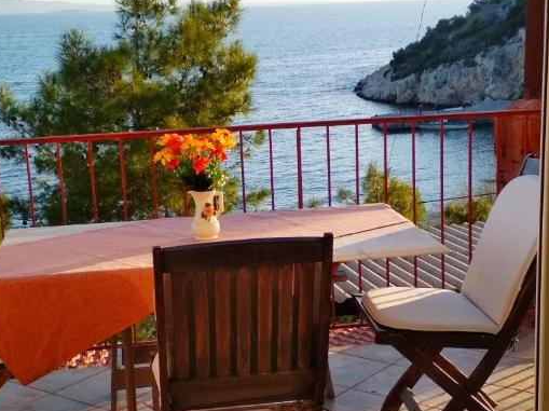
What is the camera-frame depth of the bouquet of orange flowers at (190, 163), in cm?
347.5
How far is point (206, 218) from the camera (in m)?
3.467
